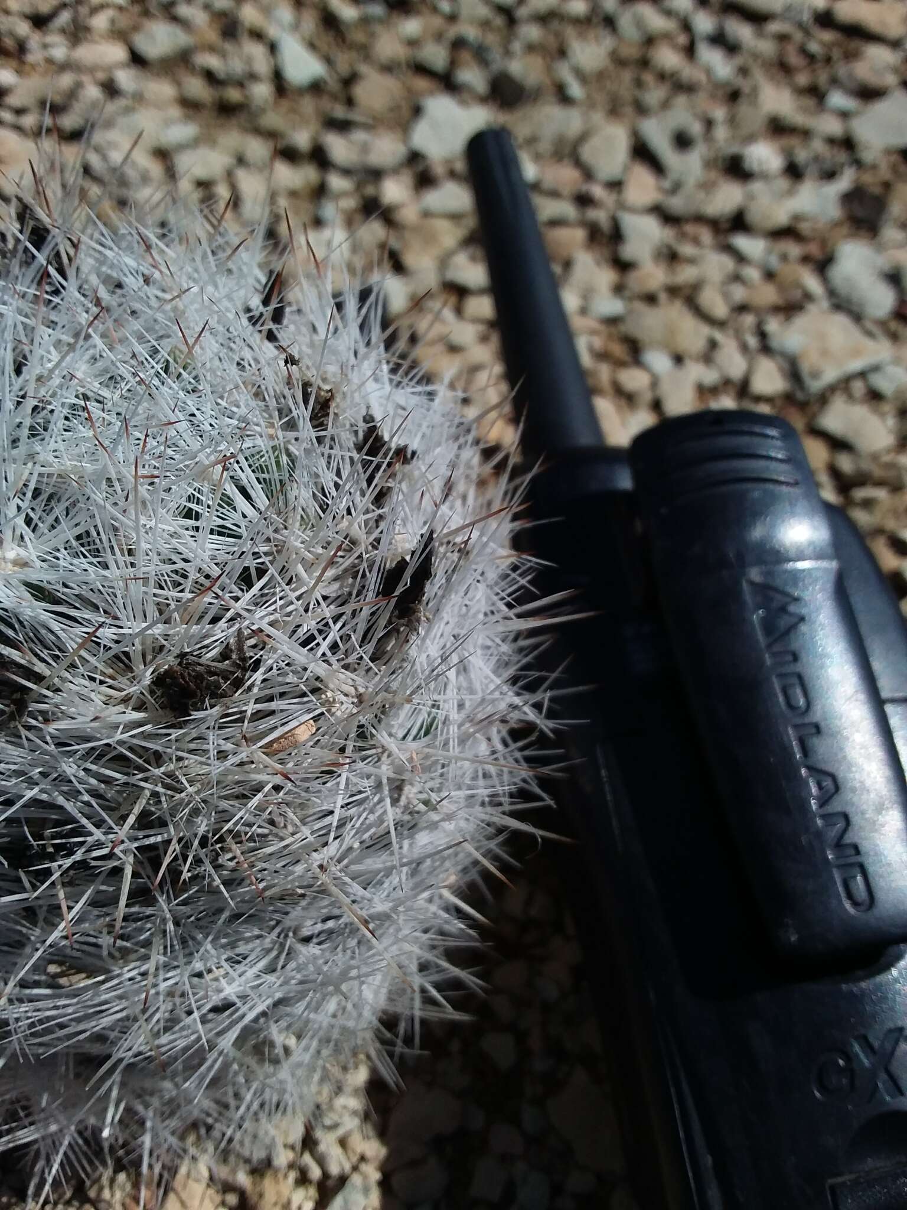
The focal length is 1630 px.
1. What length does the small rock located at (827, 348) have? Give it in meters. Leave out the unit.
0.024
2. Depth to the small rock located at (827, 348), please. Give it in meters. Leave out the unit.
0.321
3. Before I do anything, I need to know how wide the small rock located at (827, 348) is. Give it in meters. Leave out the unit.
0.016
